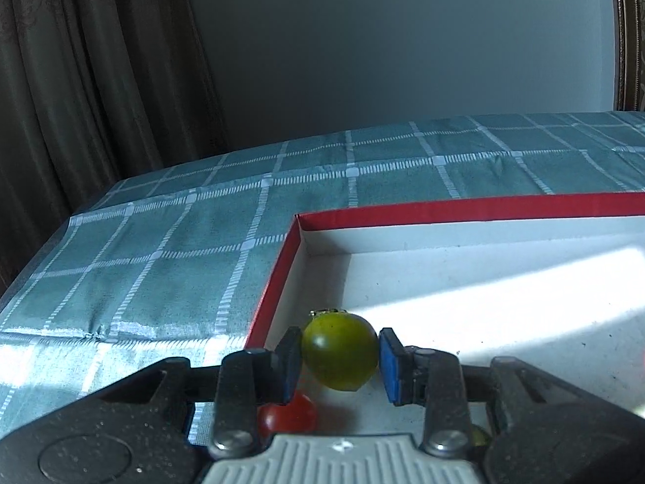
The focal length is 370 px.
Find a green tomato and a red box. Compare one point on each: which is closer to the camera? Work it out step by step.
Green tomato: at (340, 351), depth: about 13.5 cm
Red box: at (274, 293), depth: about 19.8 cm
Comparison: 13.5 < 19.8
Answer: green tomato
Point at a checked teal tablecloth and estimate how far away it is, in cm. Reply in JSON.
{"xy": [165, 249], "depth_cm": 31.1}
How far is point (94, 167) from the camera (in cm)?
65.7
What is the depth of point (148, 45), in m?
0.823
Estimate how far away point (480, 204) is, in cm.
23.6
